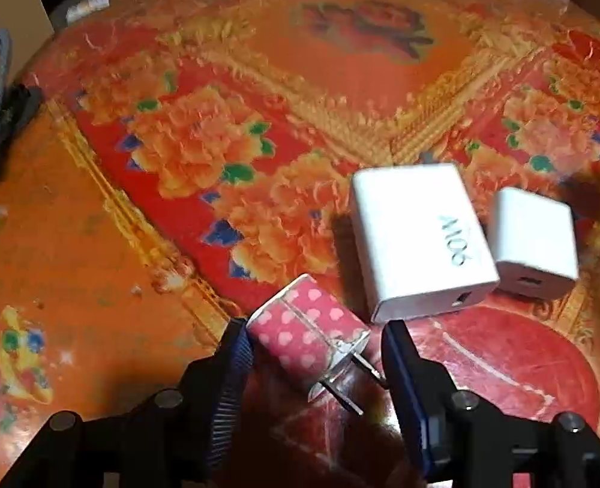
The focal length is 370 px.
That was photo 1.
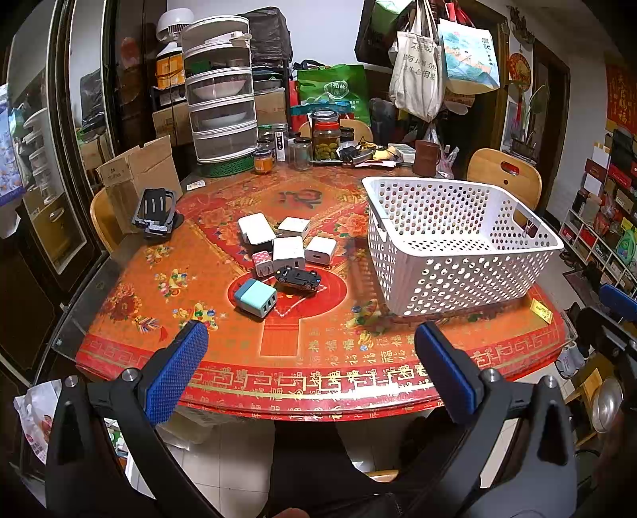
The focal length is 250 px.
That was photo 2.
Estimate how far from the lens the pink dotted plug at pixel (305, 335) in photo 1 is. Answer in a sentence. The pink dotted plug at pixel (305, 335) in photo 1 sits about 11.6cm away.
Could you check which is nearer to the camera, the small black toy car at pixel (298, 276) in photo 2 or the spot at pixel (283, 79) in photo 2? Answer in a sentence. The small black toy car at pixel (298, 276) in photo 2 is in front.
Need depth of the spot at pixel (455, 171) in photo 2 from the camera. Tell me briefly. 105.2cm.
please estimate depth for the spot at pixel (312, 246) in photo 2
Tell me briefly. 40.2cm from the camera.
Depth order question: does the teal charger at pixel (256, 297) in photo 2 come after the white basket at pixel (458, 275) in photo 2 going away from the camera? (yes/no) yes
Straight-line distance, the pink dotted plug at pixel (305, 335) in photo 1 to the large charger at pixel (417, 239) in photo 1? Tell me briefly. Looks like 5.4cm.
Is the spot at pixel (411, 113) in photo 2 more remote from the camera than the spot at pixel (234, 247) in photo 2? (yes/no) yes
